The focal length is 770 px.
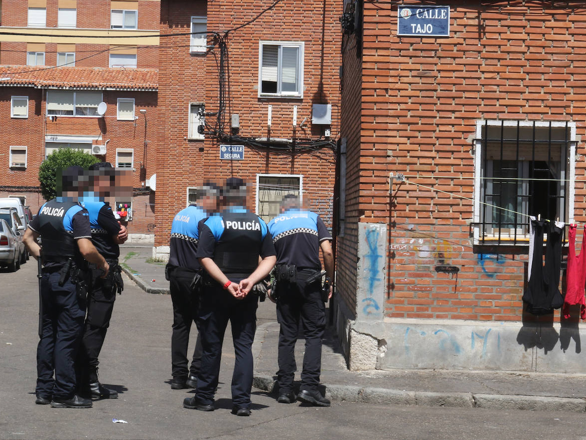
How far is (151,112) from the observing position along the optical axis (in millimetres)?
48762

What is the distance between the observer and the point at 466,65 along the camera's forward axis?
8.53 m

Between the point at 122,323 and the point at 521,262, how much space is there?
688cm

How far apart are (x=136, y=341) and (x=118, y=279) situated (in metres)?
3.97

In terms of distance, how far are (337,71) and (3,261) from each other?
35.1 feet

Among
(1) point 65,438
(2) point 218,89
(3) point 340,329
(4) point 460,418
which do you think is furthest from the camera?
(2) point 218,89

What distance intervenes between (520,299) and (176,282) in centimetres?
375

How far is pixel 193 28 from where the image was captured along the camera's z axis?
26.2m

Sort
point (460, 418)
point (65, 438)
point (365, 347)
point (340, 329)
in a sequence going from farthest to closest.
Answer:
point (340, 329) > point (365, 347) > point (460, 418) > point (65, 438)

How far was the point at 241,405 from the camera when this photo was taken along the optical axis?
6636 mm

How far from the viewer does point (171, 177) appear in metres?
24.8

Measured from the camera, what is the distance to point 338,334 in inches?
418

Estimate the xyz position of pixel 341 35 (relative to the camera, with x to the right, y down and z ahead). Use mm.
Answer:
(1178, -4512, 18957)

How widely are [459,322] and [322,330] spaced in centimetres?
183

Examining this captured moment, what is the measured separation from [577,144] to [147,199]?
40991 millimetres

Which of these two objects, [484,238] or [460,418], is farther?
[484,238]

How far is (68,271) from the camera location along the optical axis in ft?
21.4

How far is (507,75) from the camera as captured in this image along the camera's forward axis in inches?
335

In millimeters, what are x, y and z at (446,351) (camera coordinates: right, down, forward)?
(1666, 1428, 8366)

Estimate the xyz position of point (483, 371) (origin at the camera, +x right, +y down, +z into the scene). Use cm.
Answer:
(207, 165, 838)

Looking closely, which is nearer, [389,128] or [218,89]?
[389,128]

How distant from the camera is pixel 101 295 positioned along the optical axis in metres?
7.03

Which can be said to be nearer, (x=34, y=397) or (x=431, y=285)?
(x=34, y=397)
